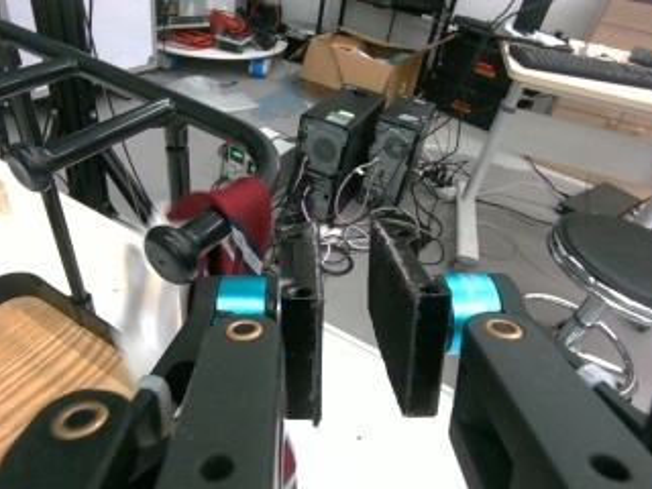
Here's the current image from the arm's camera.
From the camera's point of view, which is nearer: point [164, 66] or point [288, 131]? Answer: Point [288, 131]
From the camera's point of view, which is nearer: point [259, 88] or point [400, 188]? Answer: Point [400, 188]
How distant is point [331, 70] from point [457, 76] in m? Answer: About 0.69m
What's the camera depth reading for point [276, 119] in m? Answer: About 2.16m
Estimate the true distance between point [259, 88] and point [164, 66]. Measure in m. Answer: About 0.54m
